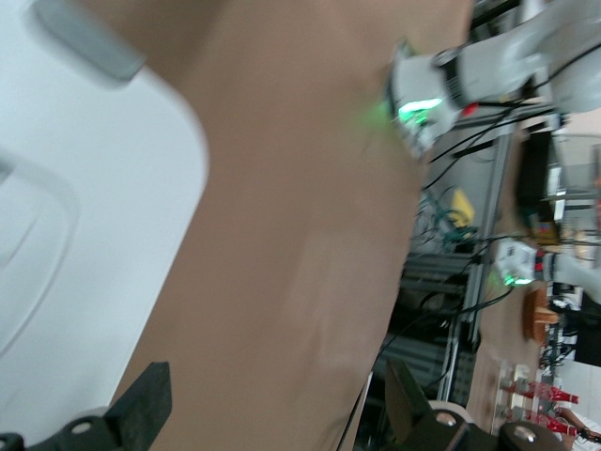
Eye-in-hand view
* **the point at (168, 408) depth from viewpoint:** 5.8 in
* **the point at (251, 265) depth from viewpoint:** 21.2 in
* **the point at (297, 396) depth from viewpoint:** 24.3 in
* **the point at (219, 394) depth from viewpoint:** 19.7 in
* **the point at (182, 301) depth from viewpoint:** 18.0 in
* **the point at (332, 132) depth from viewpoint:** 26.5 in
